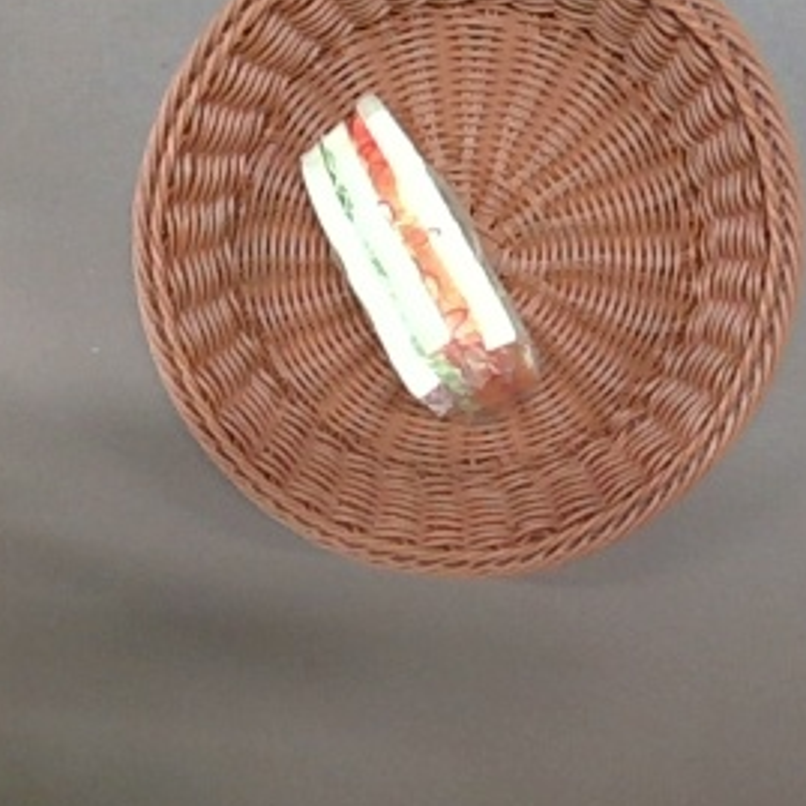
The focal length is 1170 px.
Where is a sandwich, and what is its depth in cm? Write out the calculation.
Position in the image: (414, 265)
Edge pixels: (350, 290), (467, 228)
Apparent size = sqrt((467 - 350)^2 + (290 - 228)^2) = 132 px
Real size ≈ 5.4 cm
Depth = focal length * real size / apparent size = 1170 * 5.4 / 132 = 47.9 cm
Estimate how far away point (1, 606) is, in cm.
63.4
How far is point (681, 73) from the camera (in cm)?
49.9
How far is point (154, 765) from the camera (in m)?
0.660
